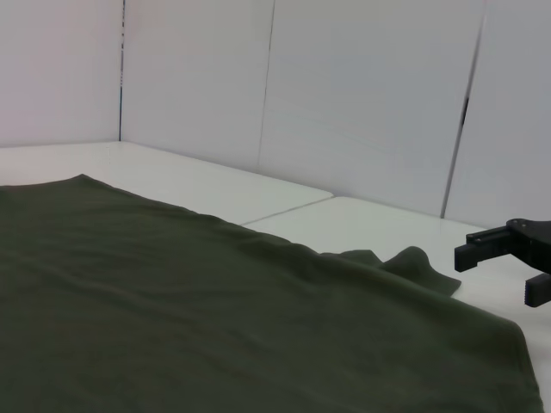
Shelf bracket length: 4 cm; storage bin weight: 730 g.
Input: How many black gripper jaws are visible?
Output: Two
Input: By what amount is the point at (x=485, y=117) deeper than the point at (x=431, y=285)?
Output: 254 millimetres
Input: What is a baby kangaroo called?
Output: A joey
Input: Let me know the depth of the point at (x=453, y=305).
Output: 495 millimetres
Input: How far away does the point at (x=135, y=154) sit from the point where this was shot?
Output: 1090 millimetres
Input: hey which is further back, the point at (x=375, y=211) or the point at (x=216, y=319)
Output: the point at (x=375, y=211)
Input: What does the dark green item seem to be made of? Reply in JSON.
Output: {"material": "fabric"}
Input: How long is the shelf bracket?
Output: 4 cm
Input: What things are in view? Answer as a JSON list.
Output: ["dark green cloth", "white table", "white wall panels", "black gripper"]
